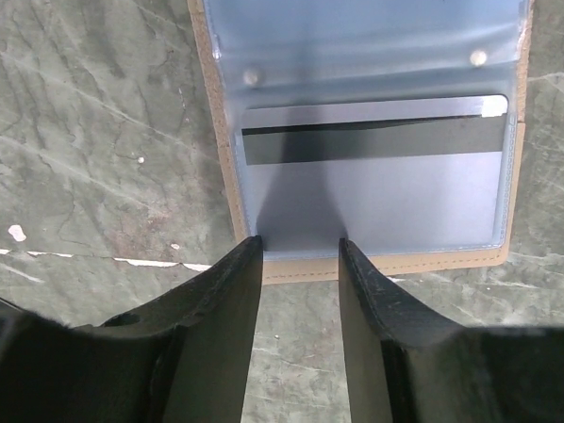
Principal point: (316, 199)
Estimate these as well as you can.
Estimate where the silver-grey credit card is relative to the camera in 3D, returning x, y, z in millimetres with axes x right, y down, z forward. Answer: (23, -2, 144)
